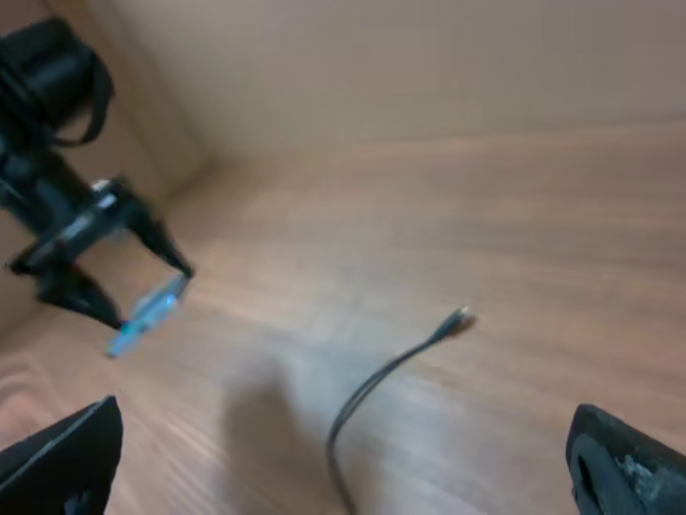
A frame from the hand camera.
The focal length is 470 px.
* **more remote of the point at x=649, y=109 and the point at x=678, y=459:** The point at x=649, y=109
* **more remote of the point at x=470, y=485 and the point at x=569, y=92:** The point at x=569, y=92
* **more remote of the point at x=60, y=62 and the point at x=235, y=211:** The point at x=235, y=211
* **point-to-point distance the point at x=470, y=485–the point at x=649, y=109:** 45.4 cm
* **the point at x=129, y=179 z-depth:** 96.0 cm
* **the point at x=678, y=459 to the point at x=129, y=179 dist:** 103.7 cm
